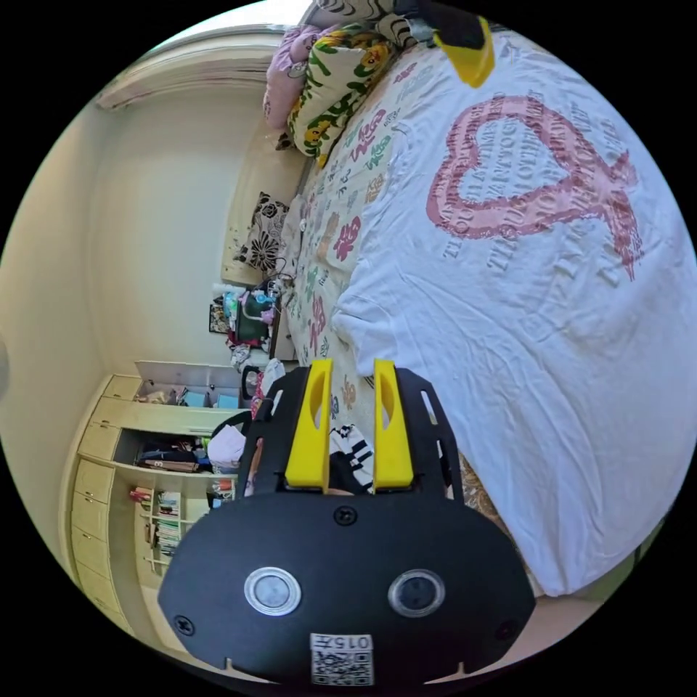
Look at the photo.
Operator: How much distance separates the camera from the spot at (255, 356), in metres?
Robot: 1.933
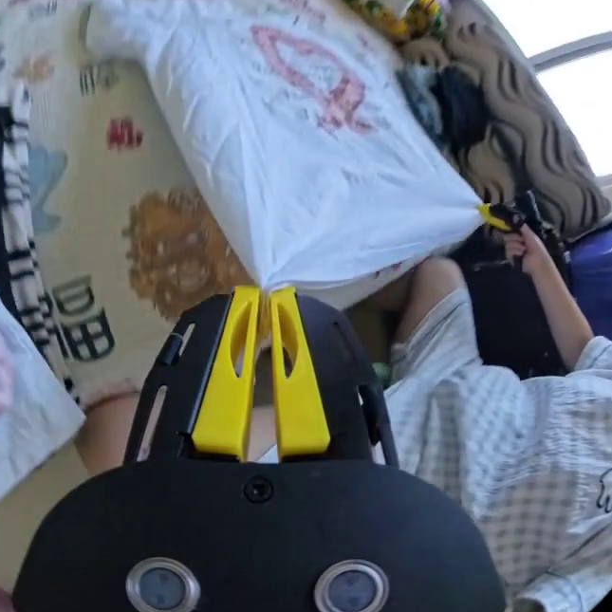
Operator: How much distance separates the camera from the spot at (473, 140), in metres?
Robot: 0.903
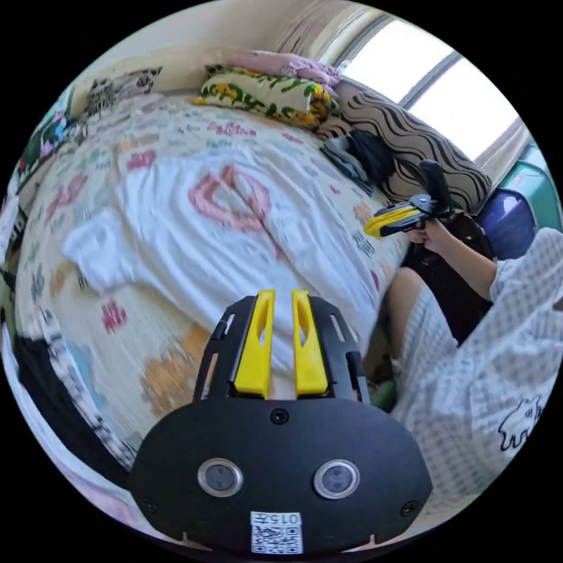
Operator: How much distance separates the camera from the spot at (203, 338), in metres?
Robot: 0.230
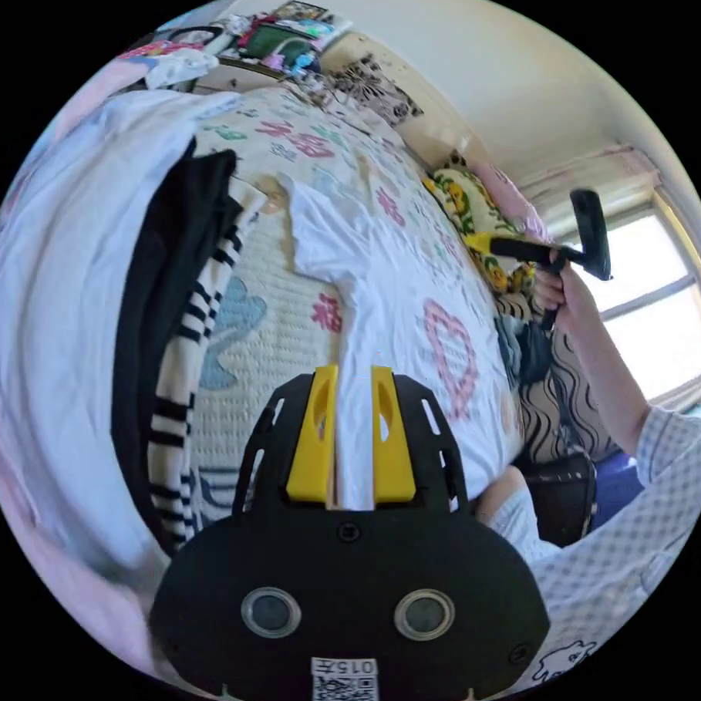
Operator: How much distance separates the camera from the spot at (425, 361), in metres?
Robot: 0.384
